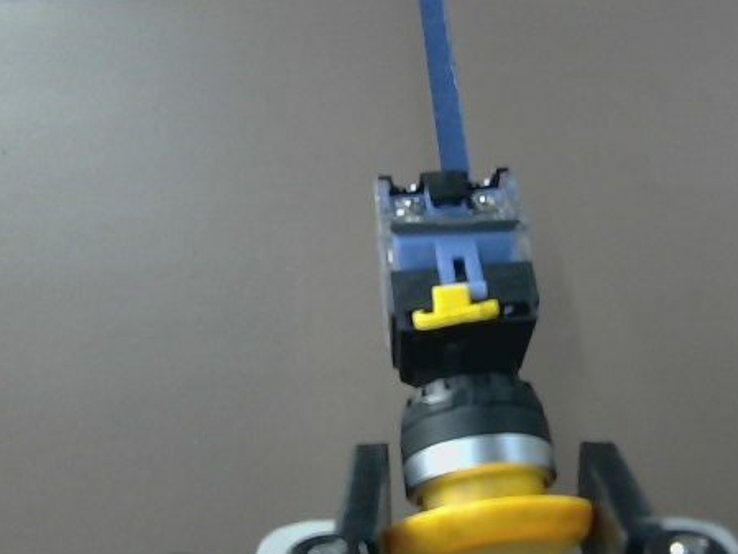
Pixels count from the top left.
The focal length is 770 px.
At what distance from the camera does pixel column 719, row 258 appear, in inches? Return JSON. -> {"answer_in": 9}
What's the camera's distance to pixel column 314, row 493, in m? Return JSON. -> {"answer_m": 0.20}
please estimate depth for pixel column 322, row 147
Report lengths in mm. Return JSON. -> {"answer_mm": 265}
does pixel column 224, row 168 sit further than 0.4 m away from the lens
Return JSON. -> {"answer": false}
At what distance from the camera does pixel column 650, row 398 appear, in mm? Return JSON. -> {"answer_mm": 216}
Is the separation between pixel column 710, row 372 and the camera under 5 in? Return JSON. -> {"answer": false}
